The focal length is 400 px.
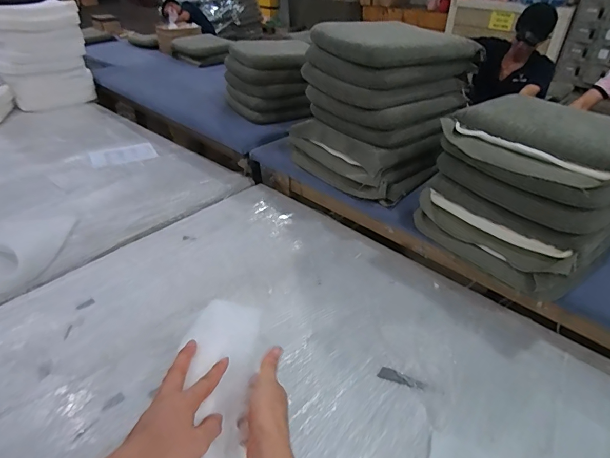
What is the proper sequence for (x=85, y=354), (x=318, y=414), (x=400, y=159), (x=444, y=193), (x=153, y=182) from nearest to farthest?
(x=318, y=414)
(x=85, y=354)
(x=444, y=193)
(x=400, y=159)
(x=153, y=182)

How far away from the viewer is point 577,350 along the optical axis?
1.067m

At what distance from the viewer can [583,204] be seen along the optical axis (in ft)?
2.830

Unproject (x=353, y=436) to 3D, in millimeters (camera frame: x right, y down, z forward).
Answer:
(107, 452, 857)

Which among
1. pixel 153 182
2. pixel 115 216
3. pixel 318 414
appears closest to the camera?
pixel 318 414

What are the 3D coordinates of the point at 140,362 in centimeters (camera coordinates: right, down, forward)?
(-41.8, 34.1, 100.5)

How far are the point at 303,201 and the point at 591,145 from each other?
1.041 metres

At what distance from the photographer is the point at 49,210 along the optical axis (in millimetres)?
1563

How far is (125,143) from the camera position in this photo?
2.056 metres

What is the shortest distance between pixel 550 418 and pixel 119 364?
1.039m

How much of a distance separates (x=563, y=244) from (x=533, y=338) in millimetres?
309

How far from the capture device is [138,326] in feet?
3.616

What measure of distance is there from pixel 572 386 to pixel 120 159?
1.989m

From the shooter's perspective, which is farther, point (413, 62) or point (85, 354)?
point (413, 62)

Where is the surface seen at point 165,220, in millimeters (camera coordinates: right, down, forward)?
(-528, -31, 1506)

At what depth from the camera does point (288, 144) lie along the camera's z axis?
1620 mm

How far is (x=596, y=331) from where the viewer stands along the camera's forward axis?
1068 millimetres

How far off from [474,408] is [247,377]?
598mm

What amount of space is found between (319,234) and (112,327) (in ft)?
2.378

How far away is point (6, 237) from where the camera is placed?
1414mm

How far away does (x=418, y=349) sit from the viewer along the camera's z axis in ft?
3.369

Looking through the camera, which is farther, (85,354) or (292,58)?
(292,58)

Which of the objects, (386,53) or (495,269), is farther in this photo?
(386,53)
